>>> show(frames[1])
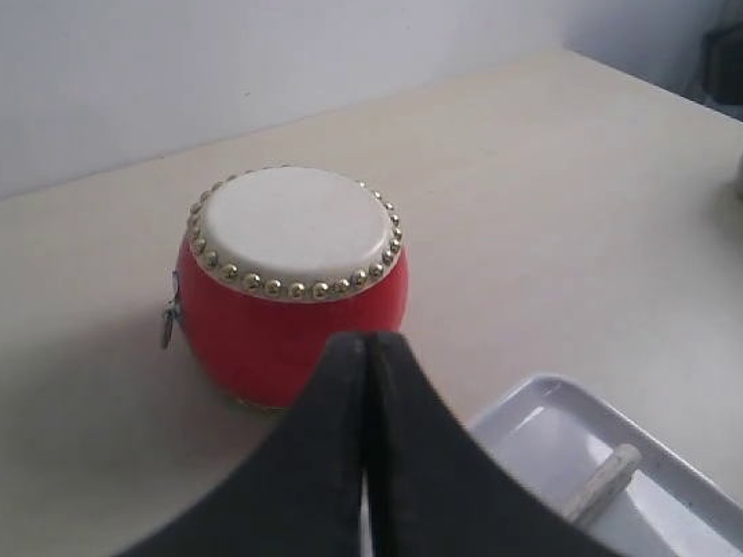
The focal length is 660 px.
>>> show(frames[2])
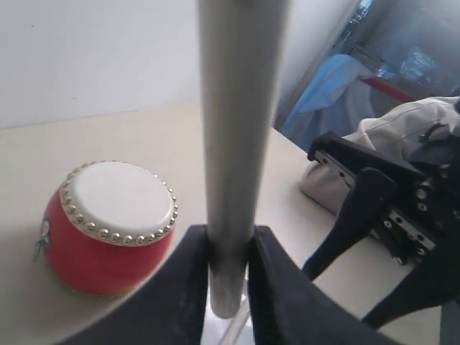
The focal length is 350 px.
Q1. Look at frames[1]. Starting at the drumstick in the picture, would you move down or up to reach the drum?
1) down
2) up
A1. 2

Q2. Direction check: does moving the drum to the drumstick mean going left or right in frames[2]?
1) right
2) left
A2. 1

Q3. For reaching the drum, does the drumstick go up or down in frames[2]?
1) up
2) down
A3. 2

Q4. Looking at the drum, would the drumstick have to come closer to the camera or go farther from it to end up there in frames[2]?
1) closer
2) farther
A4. 2

